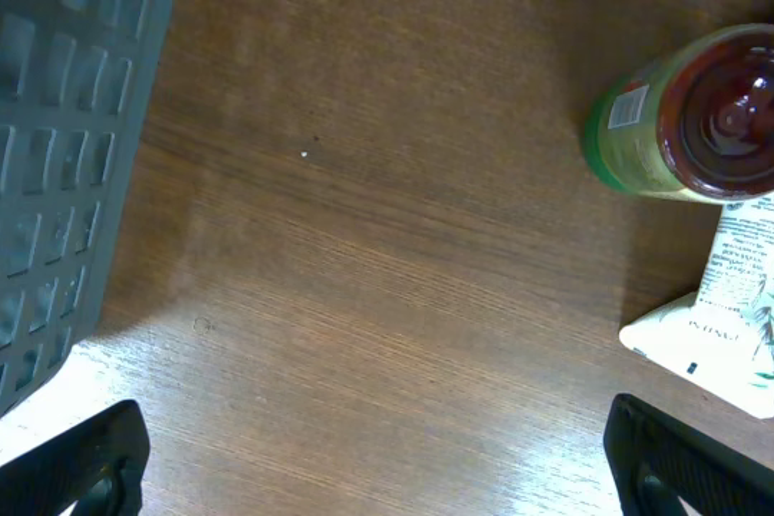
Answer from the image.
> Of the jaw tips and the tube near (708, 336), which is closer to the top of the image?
the tube near (708, 336)
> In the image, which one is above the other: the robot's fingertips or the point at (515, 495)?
the robot's fingertips
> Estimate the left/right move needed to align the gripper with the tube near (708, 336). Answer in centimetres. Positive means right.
+16.4
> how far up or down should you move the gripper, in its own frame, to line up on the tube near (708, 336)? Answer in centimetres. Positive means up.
-6.2
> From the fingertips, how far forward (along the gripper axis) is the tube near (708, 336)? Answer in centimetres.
11.8
